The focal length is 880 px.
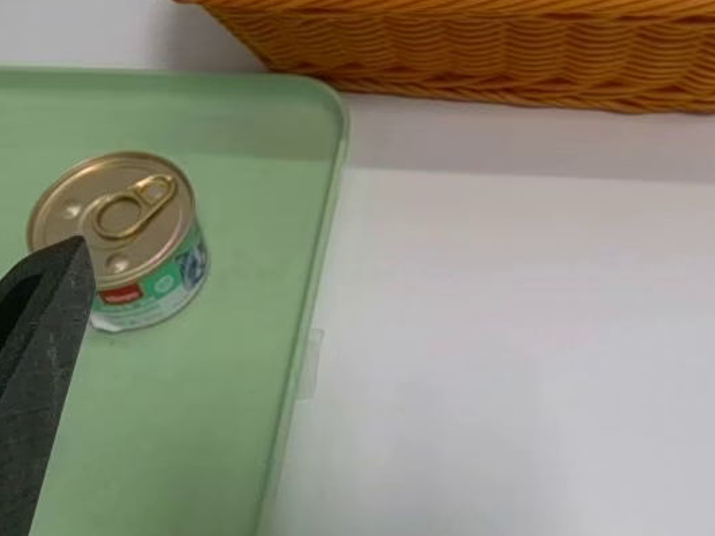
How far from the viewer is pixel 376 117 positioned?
408 mm

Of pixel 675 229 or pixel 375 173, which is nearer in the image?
pixel 675 229

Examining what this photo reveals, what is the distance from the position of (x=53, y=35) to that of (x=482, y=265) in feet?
0.89

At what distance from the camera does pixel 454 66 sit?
38.2 centimetres

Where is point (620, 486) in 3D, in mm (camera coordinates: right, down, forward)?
(89, 74, 294)

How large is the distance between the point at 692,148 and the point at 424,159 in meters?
0.12

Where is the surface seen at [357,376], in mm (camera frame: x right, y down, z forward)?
(0, 41, 329)

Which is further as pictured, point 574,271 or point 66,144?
point 66,144

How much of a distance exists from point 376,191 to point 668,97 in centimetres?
13.1

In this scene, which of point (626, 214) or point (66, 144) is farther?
point (66, 144)

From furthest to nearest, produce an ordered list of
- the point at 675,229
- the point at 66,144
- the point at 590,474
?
the point at 66,144 → the point at 675,229 → the point at 590,474

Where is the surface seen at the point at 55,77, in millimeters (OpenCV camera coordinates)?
(-149, -94, 431)

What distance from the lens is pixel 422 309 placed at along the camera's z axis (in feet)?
1.13

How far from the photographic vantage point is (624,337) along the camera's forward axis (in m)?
0.33

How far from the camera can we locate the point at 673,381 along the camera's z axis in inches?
12.43

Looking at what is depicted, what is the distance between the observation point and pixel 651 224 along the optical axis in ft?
1.17

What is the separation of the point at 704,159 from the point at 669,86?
34 millimetres

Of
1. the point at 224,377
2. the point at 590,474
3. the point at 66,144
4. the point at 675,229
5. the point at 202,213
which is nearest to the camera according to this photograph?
the point at 590,474

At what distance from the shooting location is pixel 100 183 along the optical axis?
1.148 feet

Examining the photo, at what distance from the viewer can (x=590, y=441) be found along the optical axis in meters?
0.30

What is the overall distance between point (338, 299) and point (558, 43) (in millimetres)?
135

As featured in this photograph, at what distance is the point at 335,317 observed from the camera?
0.35m

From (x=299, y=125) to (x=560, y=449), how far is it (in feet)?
0.63
